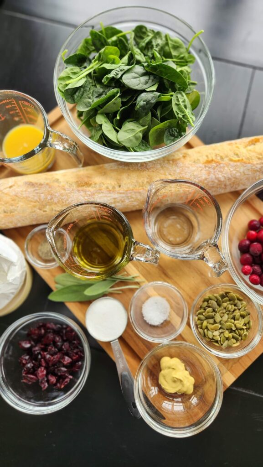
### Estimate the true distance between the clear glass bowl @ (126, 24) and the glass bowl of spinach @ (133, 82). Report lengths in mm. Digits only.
146

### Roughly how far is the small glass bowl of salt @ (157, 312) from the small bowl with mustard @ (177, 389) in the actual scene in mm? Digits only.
103

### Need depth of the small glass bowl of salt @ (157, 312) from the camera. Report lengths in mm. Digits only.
711

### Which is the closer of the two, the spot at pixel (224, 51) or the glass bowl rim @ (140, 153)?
glass bowl rim @ (140, 153)

